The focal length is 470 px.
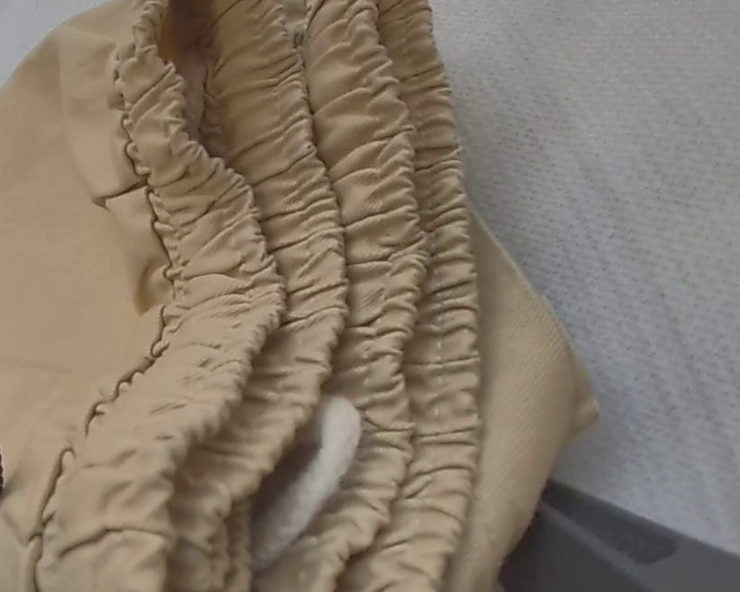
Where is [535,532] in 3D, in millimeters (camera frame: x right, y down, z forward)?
(29, 39, 79)

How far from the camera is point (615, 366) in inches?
3.36

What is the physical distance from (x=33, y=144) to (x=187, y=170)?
0.300 feet

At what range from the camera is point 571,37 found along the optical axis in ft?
0.319

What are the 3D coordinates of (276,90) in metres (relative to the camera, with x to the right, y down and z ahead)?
(-0.016, -0.038, 0.081)

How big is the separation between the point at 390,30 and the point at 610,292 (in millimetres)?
63

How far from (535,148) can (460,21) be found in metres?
0.040

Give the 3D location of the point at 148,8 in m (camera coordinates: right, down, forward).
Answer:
(-0.038, -0.052, 0.069)

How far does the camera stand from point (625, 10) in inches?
3.64

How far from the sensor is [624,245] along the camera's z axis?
88 millimetres

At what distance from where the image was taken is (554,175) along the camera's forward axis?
0.313 ft

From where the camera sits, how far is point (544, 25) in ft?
0.329

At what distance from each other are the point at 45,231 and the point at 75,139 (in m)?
0.032

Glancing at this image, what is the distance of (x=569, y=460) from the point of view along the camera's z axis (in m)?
0.083

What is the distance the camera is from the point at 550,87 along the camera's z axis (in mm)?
98

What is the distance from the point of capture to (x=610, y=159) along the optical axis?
0.091 m
